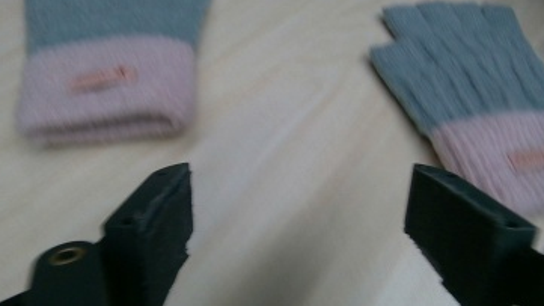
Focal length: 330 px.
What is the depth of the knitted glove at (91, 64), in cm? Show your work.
True size: about 8.1 cm
Edge pixels: (26, 64), (193, 64)
Size in the image = 193 - 26 = 167 px
Distance = focal length * true size / size in the image = 330 * 8.1 / 167 = 16.0 cm
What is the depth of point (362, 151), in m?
0.17
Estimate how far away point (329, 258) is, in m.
0.14
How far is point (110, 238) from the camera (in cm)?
6.6
